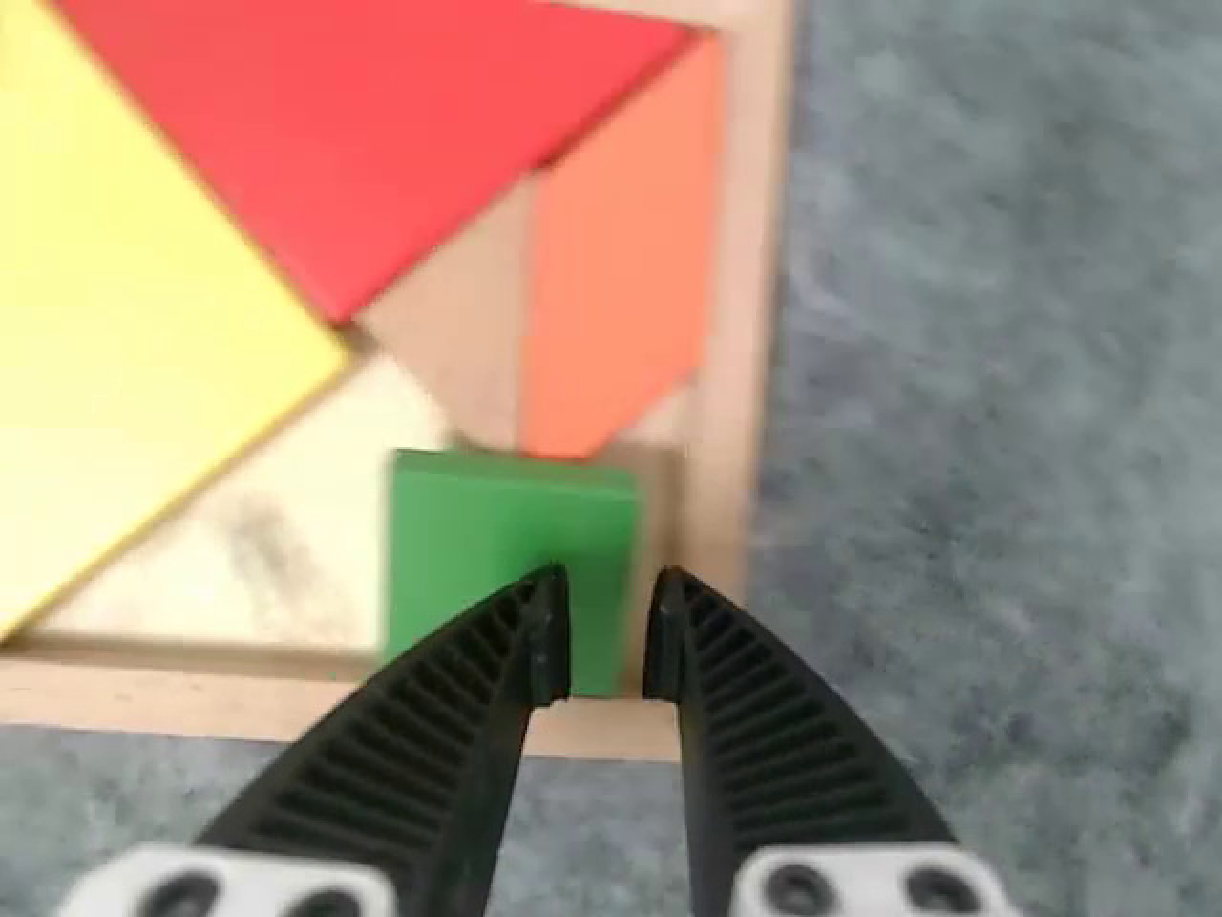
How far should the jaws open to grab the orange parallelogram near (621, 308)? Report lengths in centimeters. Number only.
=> 2.9
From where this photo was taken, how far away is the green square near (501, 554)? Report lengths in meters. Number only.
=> 0.132
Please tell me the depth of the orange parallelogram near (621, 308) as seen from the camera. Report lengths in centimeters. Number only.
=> 13.7
